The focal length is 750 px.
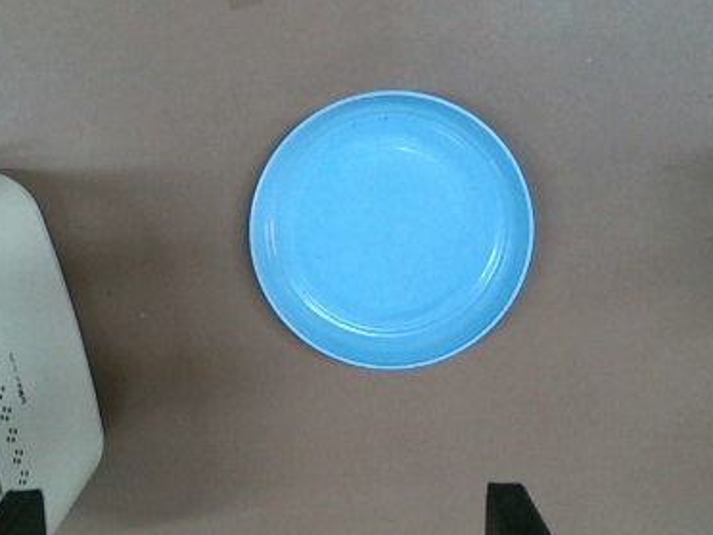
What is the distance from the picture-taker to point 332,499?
0.595 m

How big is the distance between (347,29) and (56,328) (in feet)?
0.948

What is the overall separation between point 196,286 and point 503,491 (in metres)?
0.433

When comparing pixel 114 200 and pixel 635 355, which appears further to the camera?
pixel 635 355

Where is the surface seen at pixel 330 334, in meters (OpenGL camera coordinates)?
(-0.020, -0.049, -0.551)

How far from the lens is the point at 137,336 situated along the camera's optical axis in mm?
558

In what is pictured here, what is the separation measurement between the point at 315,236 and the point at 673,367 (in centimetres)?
29.0

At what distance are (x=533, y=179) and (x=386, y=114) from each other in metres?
0.119

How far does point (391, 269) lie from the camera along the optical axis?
54.6cm

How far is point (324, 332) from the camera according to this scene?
21.62 inches

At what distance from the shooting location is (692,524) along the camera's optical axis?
24.00 inches

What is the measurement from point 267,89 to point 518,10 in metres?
0.185

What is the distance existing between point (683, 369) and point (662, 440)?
5.9cm

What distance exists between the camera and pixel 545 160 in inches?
21.24

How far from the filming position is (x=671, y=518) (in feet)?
1.994

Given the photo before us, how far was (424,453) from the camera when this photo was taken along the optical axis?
0.588 meters

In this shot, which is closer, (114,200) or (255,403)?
(114,200)

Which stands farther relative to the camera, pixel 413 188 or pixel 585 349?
pixel 585 349

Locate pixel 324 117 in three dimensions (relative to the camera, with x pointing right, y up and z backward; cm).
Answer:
(-2.2, 10.4, -51.1)

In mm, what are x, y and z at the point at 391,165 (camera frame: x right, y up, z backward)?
(25, 73, -529)

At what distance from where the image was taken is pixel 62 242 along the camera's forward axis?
0.540 meters
